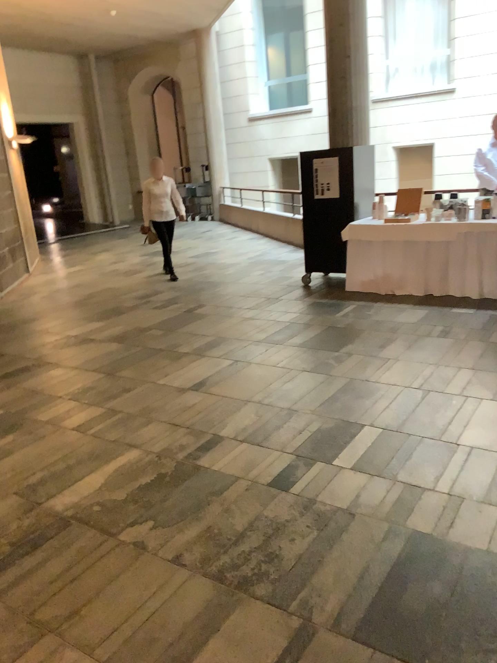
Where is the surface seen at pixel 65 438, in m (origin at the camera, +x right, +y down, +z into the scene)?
(-1.09, 0.64, 3.25)

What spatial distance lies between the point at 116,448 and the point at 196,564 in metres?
1.13

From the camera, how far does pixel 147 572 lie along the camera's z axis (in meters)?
2.09

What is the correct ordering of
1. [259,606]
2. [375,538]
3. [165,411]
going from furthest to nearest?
[165,411]
[375,538]
[259,606]

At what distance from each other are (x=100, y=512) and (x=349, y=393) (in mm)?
1712

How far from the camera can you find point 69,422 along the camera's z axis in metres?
3.46

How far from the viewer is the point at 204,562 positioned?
2111 mm

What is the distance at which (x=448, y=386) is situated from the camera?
3.50 metres

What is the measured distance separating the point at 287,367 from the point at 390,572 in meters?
2.15

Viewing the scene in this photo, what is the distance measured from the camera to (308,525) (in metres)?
2.28

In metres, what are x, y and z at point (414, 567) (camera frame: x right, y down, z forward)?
(0.59, 0.86, 2.00)

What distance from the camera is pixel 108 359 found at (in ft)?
14.9

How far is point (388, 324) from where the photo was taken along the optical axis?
4859mm

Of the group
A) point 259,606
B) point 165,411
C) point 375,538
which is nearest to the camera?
point 259,606

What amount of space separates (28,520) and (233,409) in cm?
135

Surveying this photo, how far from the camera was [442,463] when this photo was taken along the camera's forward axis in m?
2.63

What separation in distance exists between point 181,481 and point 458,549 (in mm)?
1273

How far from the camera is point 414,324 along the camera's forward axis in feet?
15.8

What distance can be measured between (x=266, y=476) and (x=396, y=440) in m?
0.73

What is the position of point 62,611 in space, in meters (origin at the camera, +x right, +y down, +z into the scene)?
(-0.66, 0.99, 1.94)

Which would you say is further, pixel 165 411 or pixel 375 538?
pixel 165 411
